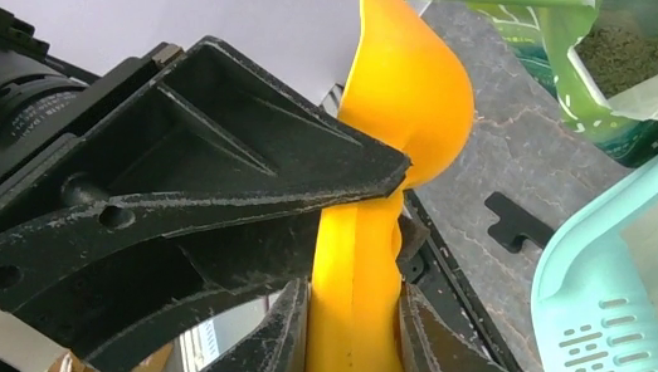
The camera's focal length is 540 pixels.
The distance from the camera to the surface at column 219, row 307 is 7.4in.
The surface at column 394, row 255 and the surface at column 339, row 96 sit about 31.4in from each other.
From the lens, the surface at column 201, row 287 is about 7.2in away.
The distance separating the surface at column 383, row 28 and the surface at column 219, row 307 is roughly 4.4in.
